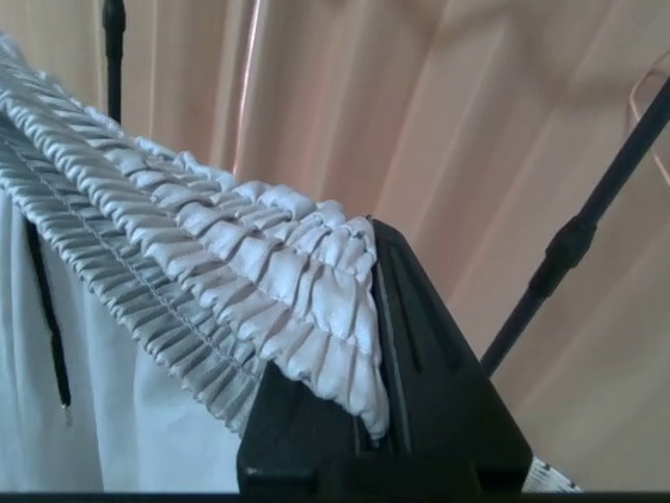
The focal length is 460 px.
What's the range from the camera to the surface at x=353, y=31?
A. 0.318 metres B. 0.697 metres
B.
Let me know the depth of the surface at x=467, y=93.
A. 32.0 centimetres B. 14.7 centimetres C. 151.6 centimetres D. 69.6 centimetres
D.
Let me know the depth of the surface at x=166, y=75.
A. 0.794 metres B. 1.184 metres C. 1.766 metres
A.
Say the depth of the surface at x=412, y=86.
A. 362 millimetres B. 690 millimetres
B.
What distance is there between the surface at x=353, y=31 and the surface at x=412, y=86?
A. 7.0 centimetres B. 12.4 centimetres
B.
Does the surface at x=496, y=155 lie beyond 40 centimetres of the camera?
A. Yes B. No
A.
